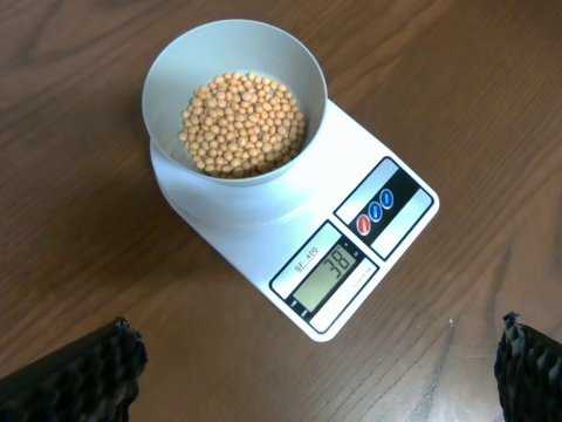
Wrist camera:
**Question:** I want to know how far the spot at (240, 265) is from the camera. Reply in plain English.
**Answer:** It's 284 mm away.

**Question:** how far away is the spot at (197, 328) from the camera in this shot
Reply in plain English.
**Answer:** Maybe 295 mm.

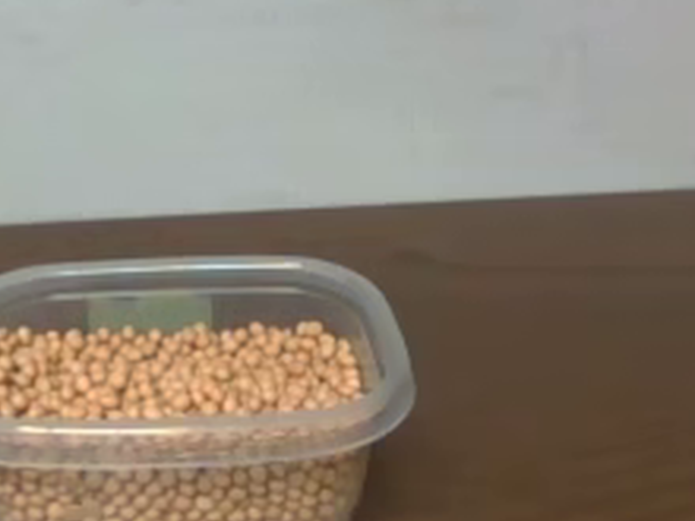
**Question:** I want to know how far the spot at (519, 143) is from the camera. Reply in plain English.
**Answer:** It's 652 mm away.

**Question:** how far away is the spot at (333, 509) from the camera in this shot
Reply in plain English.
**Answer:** Maybe 341 mm.

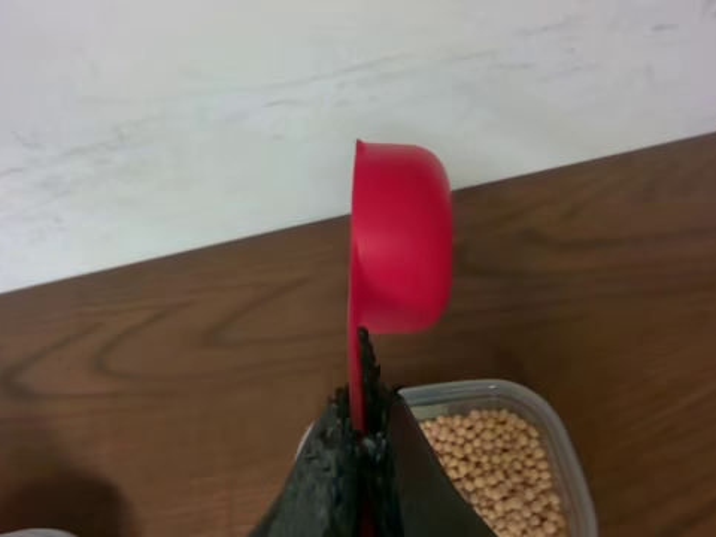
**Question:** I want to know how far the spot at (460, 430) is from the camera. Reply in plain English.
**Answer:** It's 304 mm away.

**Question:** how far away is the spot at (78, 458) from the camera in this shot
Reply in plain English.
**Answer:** Maybe 386 mm.

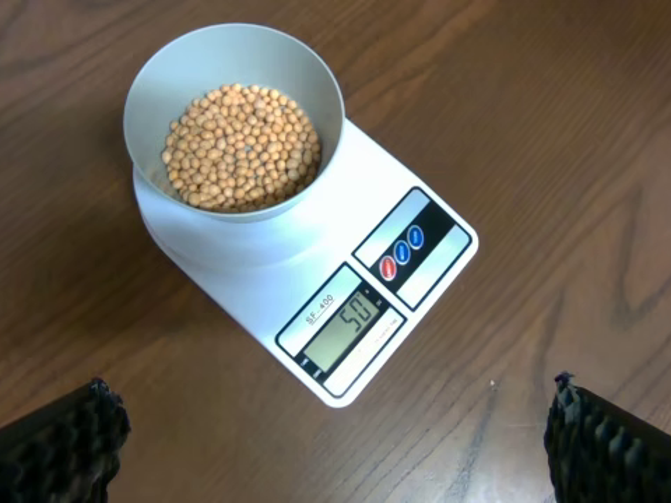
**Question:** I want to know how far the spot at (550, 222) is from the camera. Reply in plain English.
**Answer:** It's 335 mm away.

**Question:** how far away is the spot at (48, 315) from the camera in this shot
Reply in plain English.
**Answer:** Maybe 294 mm.

